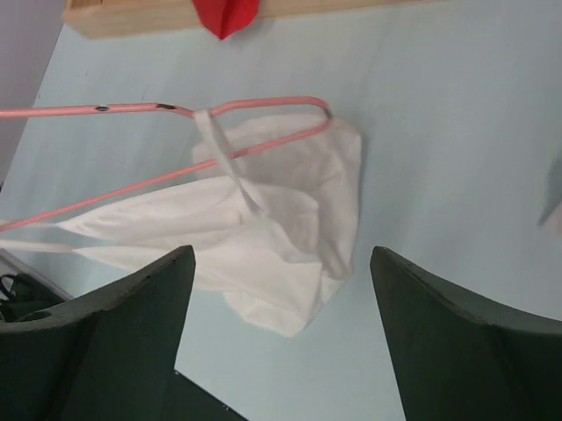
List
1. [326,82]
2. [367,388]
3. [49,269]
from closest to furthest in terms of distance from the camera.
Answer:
[367,388], [326,82], [49,269]

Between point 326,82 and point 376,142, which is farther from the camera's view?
point 326,82

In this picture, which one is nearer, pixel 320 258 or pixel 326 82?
pixel 320 258

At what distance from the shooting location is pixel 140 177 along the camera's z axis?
480 mm

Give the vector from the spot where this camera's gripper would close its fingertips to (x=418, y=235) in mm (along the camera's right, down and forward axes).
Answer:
(133, 6, 190)

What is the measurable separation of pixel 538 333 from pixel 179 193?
1.127 feet

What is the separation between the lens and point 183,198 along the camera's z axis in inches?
14.25

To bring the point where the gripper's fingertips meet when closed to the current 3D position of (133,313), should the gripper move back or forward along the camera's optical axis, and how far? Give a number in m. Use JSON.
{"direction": "back", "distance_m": 0.058}

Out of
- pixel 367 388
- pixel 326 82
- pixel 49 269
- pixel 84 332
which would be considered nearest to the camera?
pixel 84 332

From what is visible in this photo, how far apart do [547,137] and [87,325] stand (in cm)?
38.1

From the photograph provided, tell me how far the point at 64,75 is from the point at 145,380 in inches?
25.28

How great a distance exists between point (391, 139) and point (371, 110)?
0.133 feet

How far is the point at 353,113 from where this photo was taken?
380 millimetres

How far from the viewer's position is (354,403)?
34.2 cm

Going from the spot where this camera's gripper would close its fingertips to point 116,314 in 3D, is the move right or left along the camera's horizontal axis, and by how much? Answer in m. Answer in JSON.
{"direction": "left", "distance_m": 0.039}

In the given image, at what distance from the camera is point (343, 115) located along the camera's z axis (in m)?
0.384

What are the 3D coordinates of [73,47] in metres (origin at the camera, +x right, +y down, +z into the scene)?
(-0.358, -0.280, 0.574)

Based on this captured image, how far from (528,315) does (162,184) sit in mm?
449

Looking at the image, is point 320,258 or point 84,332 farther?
point 320,258

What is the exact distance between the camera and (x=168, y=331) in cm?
11.6

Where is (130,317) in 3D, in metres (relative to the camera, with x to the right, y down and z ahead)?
(-0.040, 0.027, 0.089)

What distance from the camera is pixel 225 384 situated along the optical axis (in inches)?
15.58

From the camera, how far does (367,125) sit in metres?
0.372

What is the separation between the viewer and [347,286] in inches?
14.11

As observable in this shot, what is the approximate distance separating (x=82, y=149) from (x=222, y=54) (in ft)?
0.888

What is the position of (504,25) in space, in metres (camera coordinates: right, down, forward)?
(0.217, -0.185, 0.336)

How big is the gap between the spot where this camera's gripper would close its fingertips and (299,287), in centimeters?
23.7
